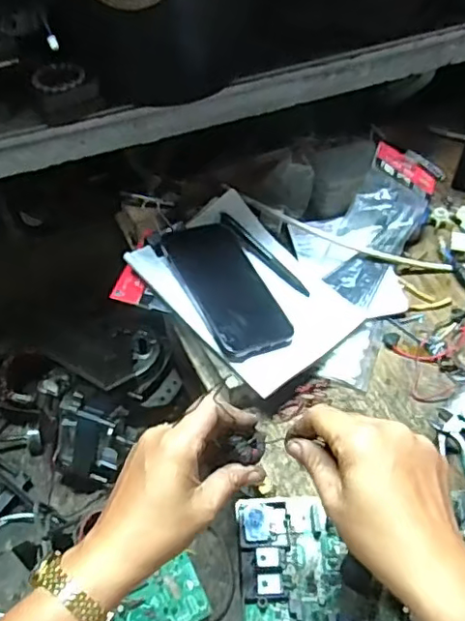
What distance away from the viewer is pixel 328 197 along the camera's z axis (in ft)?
2.30

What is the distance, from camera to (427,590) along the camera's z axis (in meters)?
0.30

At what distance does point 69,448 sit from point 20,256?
0.916 feet

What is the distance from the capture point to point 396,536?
1.032 ft

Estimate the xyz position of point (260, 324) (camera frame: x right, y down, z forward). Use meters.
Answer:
(0.027, 0.017, 0.578)

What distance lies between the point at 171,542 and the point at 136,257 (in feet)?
1.10

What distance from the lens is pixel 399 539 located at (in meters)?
0.31

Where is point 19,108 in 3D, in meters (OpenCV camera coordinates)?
(-0.247, -0.228, 0.714)

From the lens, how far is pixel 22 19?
673mm

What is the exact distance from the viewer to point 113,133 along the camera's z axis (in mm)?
732

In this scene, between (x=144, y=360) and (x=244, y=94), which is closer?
(x=244, y=94)

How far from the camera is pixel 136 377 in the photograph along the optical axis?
2.838ft

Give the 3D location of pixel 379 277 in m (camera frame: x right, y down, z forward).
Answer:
(0.163, -0.033, 0.662)

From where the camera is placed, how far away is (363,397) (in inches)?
23.02

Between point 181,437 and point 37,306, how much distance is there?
567 mm

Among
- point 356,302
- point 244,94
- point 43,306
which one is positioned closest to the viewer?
point 356,302

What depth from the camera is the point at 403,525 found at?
1.039ft

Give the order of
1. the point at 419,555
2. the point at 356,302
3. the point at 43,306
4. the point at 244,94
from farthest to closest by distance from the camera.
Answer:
the point at 43,306 > the point at 244,94 > the point at 356,302 > the point at 419,555

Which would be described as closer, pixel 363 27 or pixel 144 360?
pixel 363 27

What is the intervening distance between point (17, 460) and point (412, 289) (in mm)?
637

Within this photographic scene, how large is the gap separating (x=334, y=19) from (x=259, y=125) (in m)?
0.21

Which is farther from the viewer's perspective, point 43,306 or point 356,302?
point 43,306

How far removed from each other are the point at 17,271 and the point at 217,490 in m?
0.58
